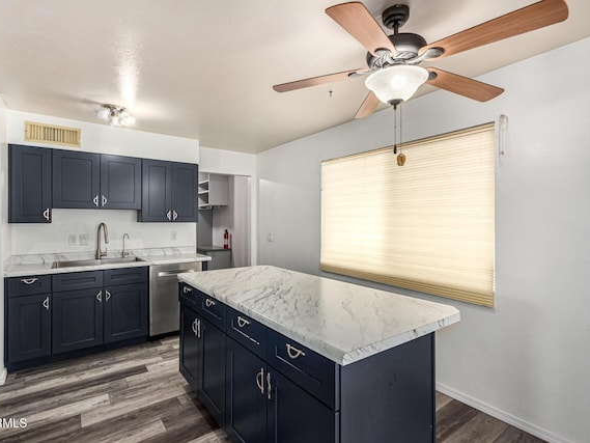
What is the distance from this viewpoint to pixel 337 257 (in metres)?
3.55

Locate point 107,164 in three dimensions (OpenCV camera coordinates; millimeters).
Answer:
(-2084, -632, 3406)

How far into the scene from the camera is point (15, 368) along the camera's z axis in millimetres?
2757

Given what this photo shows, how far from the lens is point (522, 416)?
7.01 ft

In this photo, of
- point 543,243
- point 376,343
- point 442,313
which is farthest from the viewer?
point 543,243

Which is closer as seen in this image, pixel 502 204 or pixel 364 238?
pixel 502 204

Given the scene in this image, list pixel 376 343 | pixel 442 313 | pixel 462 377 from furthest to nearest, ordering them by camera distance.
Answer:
pixel 462 377
pixel 442 313
pixel 376 343

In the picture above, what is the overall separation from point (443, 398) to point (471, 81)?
2295 mm

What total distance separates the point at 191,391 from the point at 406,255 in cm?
215

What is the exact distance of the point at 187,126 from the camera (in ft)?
11.7

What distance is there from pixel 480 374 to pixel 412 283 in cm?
80

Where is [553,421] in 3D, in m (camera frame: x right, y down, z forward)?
(1.60, 1.25, 2.01)

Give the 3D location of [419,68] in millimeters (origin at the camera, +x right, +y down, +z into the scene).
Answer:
(551, -679, 1415)

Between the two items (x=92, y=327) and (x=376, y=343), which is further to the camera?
(x=92, y=327)

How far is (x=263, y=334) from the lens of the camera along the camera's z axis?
1559mm

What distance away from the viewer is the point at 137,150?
3768 millimetres

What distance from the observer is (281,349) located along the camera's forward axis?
1437 millimetres

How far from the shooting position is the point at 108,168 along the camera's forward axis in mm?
3417

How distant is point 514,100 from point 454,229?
0.98 m

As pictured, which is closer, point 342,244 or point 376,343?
point 376,343

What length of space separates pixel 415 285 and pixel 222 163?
129 inches

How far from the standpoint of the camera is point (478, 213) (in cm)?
237

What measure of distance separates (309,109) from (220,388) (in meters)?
2.46
